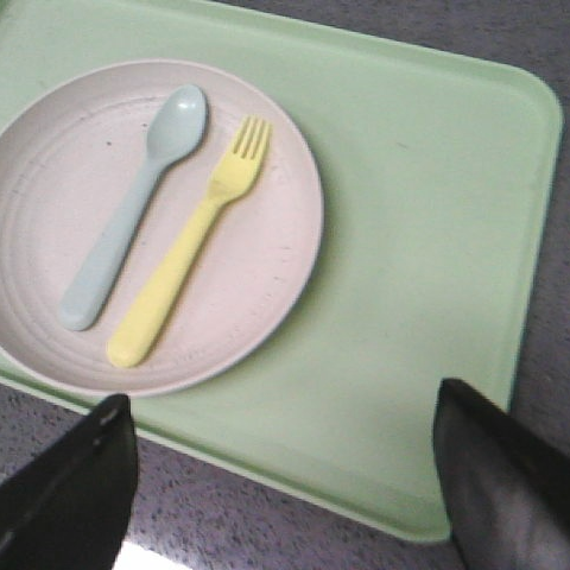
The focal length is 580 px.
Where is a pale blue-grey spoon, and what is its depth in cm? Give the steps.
Pixel: (132, 223)
Opposite edges: (63, 322), (201, 89)
Size in the image = sqrt((201 - 63)^2 + (322 - 89)^2) = 271 px
Physical size: about 15.7 cm
Distance = focal length * physical size / size in the image = 580 * 15.7 / 271 = 33.6 cm
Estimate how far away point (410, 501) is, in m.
0.277
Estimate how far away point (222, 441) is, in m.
0.292
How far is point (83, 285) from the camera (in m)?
0.317
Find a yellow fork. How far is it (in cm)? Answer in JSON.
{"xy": [191, 254], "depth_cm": 31.9}
